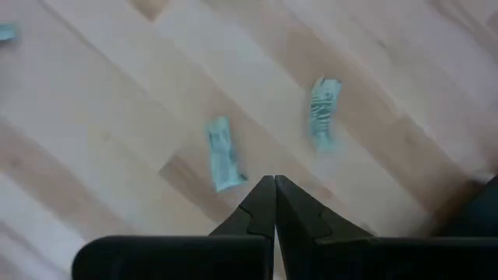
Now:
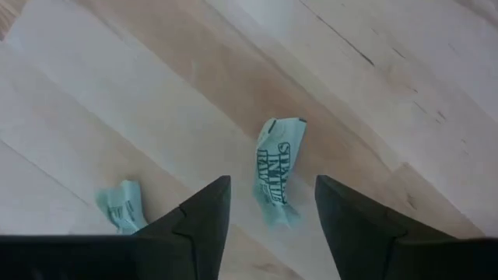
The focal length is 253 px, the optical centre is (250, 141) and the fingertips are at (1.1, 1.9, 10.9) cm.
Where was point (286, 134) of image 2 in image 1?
[330, 88]
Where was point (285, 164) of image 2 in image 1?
[329, 106]
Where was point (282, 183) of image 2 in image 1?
[327, 118]
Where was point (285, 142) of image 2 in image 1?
[330, 93]
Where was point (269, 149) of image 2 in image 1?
[320, 96]
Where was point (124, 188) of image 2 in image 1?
[220, 121]
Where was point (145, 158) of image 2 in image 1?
[234, 101]
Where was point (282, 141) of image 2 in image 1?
[328, 91]
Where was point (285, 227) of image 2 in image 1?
[326, 152]
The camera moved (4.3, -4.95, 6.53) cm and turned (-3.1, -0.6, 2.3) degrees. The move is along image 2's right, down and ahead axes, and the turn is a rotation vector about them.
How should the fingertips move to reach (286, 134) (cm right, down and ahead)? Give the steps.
In image 1: (330, 88)
Lens distortion: small
With the camera's turn undone = (330, 88) rotated by (3.1, 0.6, -2.3) degrees = (332, 70)
Shift in y = 70 - 134 = -64 px
Pixels from centre = 70 - 141 = -71 px
Depth = (focal length * move down - pixels from centre * move ahead) / shift = (253 * (-4.95) - (-71) * 6.53) / (-64) = (-1252.35 - (-463.63)) / (-64) = -788.72 / (-64) = 12.3 cm
Right of the camera = (x - centre x) * depth / focal length = (286 - 250) * 12.3 / 253 = 1.8 cm
Down from the camera = (y - centre y) * depth / focal length = (134 - 141) * 12.3 / 253 = -0.3 cm
From the fingertips = (right, down, depth) - fingertips = (1.8, -0.3, 12.3) - (1.1, 1.9, 10.9) = (0.7, -2.2, 1.4) cm
Would closing now pinch that exact spot? no
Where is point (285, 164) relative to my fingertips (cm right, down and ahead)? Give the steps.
In image 1: (329, 106)
Lens distortion: small
With the camera's turn undone = (329, 106) rotated by (3.1, 0.6, -2.3) degrees = (331, 89)
Shift in y = 89 - 164 = -75 px
Pixels from centre = 89 - 141 = -52 px
Depth = (focal length * move down - pixels from centre * move ahead) / shift = (253 * (-4.95) - (-52) * 6.53) / (-75) = (-1252.35 - (-339.56)) / (-75) = -912.79 / (-75) = 12.2 cm
Right of the camera = (x - centre x) * depth / focal length = (285 - 250) * 12.2 / 253 = 1.7 cm
Down from the camera = (y - centre y) * depth / focal length = (164 - 141) * 12.2 / 253 = 1.1 cm
From the fingertips = (right, down, depth) - fingertips = (1.7, 1.1, 12.2) - (1.1, 1.9, 10.9) = (0.6, -0.8, 1.3) cm
Would closing now pinch that exact spot? maybe
